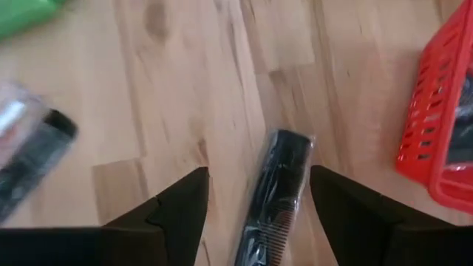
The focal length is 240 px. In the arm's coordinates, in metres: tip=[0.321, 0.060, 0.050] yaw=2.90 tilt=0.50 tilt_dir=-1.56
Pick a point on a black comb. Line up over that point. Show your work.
Black comb: at (270, 193)
Going straight down, the gripper lands at: (267, 169)
Error right in the picture ≈ 0.001 m
Error up in the picture ≈ -0.016 m
Picture right, in the arm's axes = (cos(yaw), sin(yaw)) = (cos(2.90), sin(2.90)) = (-0.971, 0.239)
Picture up, in the arm's axes = (-sin(yaw), cos(yaw)) = (-0.239, -0.971)
Move = error right * picture right + error up * picture up = 0.001 * (-0.971, 0.239) + (-0.016) * (-0.239, -0.971) = (0.003, 0.016) m
Goal = tip + move = (0.321, 0.060) + (0.003, 0.016) = (0.324, 0.076) m
Length of the move = sqrt(0.003^2 + 0.016^2) = 0.016 m
Lined up already (within 0.02 m)? 0.016 < 0.02, so yes
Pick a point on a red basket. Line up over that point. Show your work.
Red basket: at (443, 140)
Going straight down, the gripper lands at: (267, 169)
Error right in the picture ≈ 0.083 m
Error up in the picture ≈ 0.015 m
Picture right, in the arm's axes = (cos(yaw), sin(yaw)) = (cos(2.90), sin(2.90)) = (-0.971, 0.239)
Picture up, in the arm's axes = (-sin(yaw), cos(yaw)) = (-0.239, -0.971)
Move = error right * picture right + error up * picture up = 0.083 * (-0.971, 0.239) + 0.015 * (-0.239, -0.971) = (-0.084, 0.005) m
Goal = tip + move = (0.321, 0.060) + (-0.084, 0.005) = (0.237, 0.065) m
Length of the move = sqrt((-0.084)^2 + 0.005^2) = 0.084 m
Lined up already (within 0.02 m)? 0.084 >= 0.02, so no
